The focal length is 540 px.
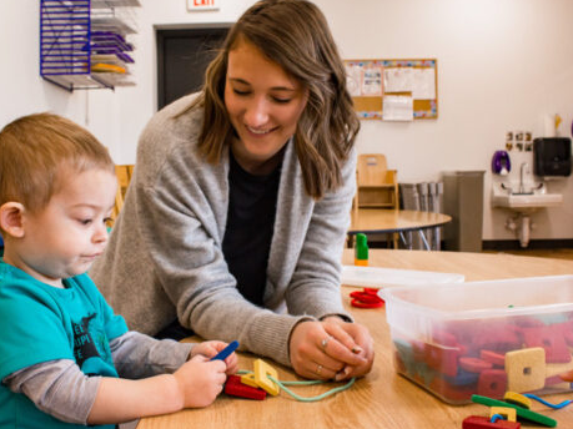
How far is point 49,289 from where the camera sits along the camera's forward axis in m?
0.68

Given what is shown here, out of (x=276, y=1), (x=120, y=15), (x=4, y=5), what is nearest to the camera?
(x=276, y=1)

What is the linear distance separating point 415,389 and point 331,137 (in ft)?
1.86

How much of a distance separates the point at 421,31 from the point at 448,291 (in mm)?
5282

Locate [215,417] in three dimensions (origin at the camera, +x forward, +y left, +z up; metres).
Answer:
(0.60, 0.08, -0.23)

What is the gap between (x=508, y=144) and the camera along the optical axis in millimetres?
5637

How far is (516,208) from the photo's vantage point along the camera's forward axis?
18.6 feet

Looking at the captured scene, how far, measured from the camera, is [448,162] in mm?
5622

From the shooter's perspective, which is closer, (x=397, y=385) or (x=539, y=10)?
(x=397, y=385)

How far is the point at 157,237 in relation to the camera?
39.2 inches

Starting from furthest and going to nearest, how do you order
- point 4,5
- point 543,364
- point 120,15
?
point 120,15 → point 4,5 → point 543,364

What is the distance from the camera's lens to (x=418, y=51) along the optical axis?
557cm

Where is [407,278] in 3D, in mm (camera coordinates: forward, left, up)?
(1258, -282, -150)

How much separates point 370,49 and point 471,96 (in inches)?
45.6

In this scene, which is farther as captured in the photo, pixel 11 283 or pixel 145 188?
pixel 145 188

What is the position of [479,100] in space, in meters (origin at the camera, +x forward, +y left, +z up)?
(5.62, -2.01, 1.19)

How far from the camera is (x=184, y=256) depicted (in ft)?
3.14

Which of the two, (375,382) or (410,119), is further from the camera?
(410,119)

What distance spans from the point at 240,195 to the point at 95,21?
10.8 ft

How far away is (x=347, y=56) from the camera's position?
5562 mm

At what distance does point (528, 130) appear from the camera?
5647mm

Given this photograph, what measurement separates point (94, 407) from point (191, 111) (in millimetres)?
608

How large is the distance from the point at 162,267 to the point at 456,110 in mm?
5180
